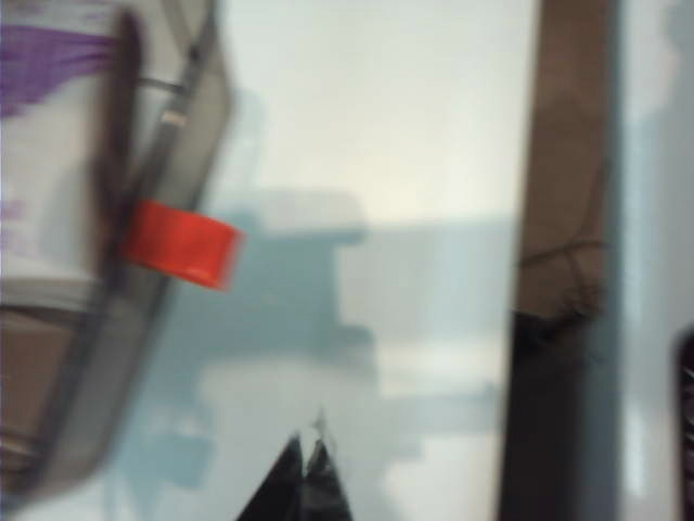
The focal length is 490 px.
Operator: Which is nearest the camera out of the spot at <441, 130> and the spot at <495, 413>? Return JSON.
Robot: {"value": "spot at <495, 413>"}
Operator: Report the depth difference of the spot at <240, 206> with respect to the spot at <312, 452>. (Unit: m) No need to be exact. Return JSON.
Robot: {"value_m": 0.03}
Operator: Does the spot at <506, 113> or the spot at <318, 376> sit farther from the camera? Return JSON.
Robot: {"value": "spot at <506, 113>"}
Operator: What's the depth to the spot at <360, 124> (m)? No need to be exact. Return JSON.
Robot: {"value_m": 0.27}
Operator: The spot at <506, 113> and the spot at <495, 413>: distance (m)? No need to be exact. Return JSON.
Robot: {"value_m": 0.17}
